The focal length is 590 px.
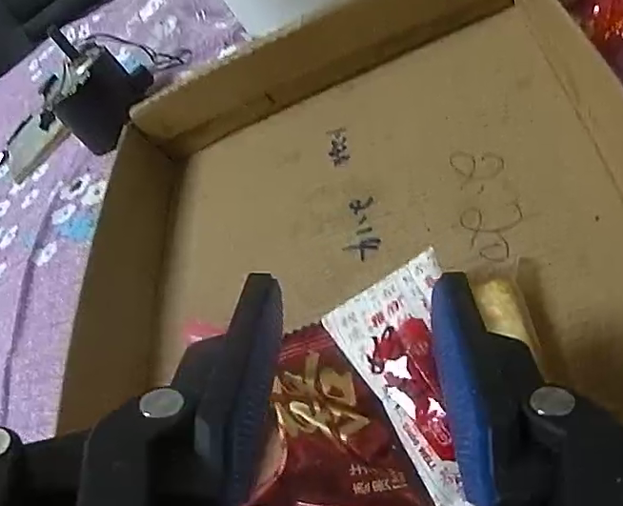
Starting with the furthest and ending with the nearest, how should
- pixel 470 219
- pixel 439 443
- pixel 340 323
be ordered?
pixel 470 219, pixel 340 323, pixel 439 443

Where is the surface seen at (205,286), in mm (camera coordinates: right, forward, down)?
(-45, 245, 15)

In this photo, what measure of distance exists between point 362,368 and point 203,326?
9.6cm

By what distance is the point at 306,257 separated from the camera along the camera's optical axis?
0.731 feet

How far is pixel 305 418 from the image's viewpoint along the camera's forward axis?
155 millimetres

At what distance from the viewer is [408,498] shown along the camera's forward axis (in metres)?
0.139

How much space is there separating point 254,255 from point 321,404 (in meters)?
0.095

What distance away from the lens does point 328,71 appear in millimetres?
264

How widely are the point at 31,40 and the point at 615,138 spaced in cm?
167.6

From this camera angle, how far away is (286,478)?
0.148m

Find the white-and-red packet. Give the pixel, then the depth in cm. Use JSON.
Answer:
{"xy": [399, 352], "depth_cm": 15.1}

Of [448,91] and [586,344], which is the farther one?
[448,91]

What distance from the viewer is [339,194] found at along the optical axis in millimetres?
231

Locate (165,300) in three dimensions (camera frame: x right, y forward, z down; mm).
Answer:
(-65, 256, 23)

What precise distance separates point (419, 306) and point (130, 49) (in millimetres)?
406

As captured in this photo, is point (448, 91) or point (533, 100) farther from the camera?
point (448, 91)

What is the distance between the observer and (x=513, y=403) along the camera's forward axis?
0.083m

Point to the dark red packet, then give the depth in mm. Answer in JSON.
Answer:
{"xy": [332, 428], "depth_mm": 151}

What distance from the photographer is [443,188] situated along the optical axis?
205 millimetres
